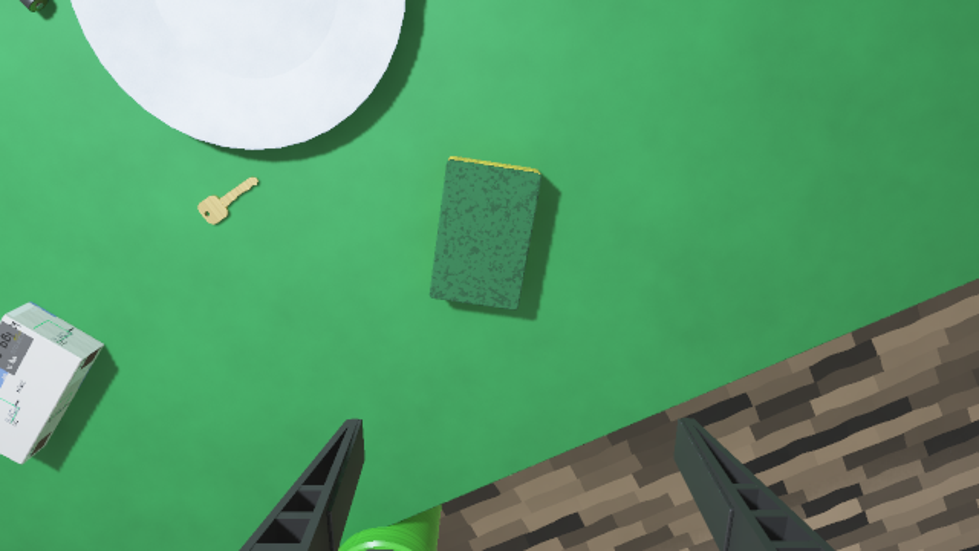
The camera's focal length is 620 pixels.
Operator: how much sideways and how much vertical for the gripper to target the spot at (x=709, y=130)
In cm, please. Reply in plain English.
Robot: Go 15.4 centimeters right and 4.6 centimeters up.
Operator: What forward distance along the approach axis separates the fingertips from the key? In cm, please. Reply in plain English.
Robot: About 32.0 centimeters.
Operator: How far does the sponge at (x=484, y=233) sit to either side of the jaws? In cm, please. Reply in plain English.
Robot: 0.7 centimeters left or so.
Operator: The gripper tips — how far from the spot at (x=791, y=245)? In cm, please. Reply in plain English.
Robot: 39.2 centimeters in a straight line.
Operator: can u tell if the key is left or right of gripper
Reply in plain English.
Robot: It's left for the key.
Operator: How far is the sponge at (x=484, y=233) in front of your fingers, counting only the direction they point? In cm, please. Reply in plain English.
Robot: I'd say 29.6 centimeters.
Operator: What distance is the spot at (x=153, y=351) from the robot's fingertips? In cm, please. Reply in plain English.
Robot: 44.2 centimeters from the fingertips.
